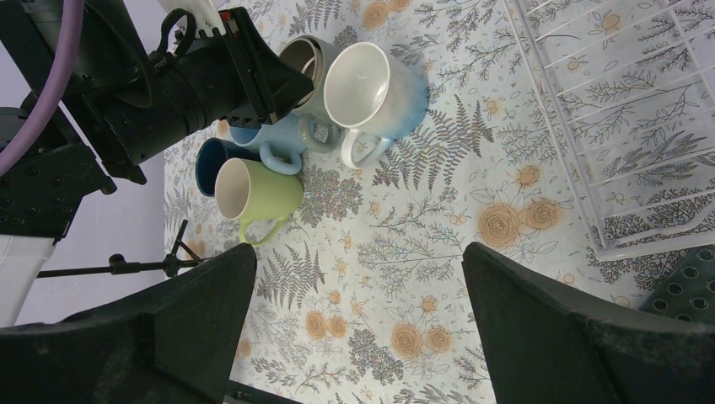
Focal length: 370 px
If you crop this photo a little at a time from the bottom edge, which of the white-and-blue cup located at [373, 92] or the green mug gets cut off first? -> the green mug
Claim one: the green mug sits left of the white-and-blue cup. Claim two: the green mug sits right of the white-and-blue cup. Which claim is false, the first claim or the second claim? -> the second claim
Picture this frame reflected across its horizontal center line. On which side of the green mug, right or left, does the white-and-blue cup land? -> right
